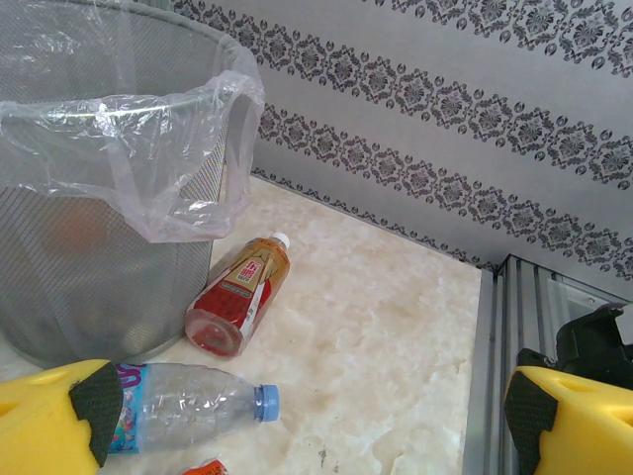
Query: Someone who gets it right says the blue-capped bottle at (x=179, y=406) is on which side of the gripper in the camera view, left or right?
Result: left
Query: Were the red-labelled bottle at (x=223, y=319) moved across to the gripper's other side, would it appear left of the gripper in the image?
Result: no
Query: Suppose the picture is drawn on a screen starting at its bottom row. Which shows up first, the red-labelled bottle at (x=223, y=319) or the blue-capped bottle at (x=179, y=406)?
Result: the blue-capped bottle
